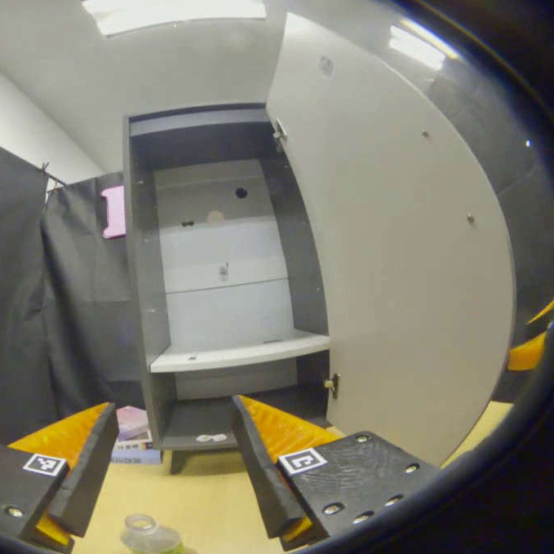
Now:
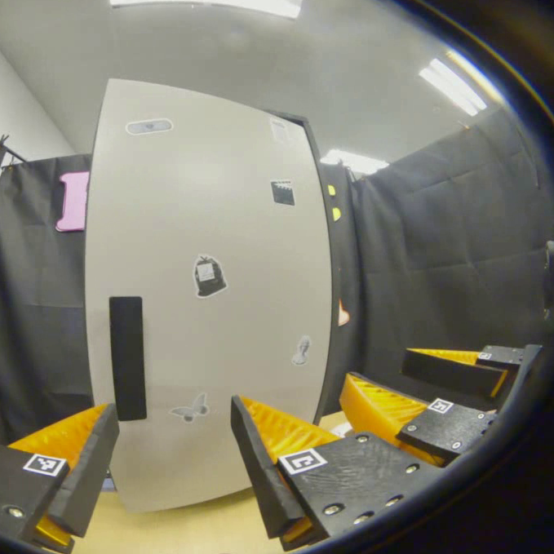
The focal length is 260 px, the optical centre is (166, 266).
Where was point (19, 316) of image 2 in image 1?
[79, 316]
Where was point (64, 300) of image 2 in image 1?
[115, 295]
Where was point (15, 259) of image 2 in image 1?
[72, 263]
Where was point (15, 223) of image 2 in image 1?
[67, 231]
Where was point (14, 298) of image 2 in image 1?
[73, 299]
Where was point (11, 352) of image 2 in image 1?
[71, 352]
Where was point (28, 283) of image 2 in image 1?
[86, 284]
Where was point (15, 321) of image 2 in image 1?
[75, 321]
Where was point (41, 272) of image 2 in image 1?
[98, 272]
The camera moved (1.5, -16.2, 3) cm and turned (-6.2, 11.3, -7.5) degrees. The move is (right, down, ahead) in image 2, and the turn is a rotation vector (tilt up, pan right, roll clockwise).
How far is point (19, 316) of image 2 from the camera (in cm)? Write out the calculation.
In image 1: (79, 316)
Lens distortion: too large to triangulate
Depth by eye ≈ 90.6 cm
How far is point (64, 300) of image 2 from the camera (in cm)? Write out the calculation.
In image 1: (115, 295)
Lens distortion: too large to triangulate
Depth by eye ≈ 94.7 cm
